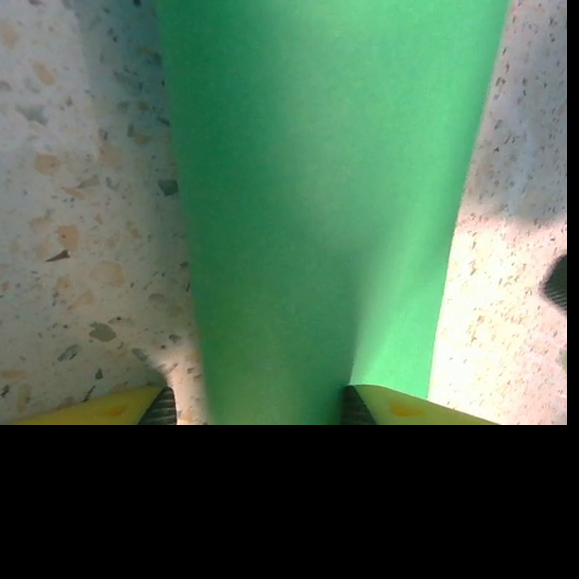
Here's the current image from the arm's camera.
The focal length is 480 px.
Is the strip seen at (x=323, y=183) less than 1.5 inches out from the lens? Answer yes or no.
no
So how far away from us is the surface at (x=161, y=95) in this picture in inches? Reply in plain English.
Depth: 2.8 inches.
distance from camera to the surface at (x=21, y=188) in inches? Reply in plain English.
I'd estimate 2.4 inches.
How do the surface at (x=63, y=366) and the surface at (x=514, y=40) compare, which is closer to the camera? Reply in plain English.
Pretty sure it's the surface at (x=63, y=366).
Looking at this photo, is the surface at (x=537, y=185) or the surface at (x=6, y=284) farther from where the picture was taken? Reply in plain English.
Looks like the surface at (x=537, y=185).
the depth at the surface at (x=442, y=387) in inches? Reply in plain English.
Its depth is about 7.1 inches.
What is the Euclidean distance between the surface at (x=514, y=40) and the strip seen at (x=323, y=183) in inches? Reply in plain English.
Around 3.9 inches, point to point.
